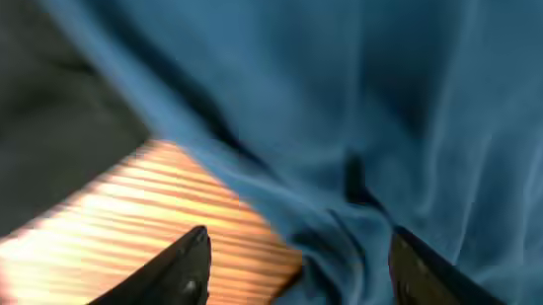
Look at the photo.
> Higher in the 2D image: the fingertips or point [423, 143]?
point [423, 143]
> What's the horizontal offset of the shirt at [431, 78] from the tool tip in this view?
right by 61 millimeters
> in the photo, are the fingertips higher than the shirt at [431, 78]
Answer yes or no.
no
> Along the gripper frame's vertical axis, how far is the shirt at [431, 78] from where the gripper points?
up by 28 millimeters
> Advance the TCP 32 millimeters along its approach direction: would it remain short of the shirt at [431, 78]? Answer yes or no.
yes
